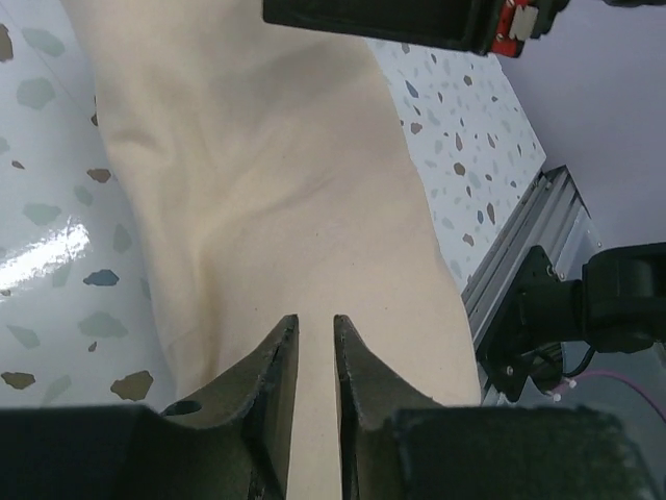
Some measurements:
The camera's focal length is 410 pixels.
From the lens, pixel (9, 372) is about 17.9 centimeters away.
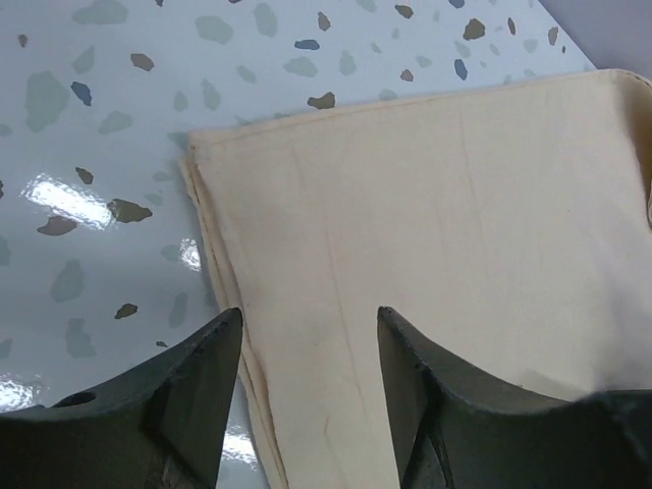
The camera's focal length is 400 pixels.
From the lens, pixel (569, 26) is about 35.3 centimeters away.
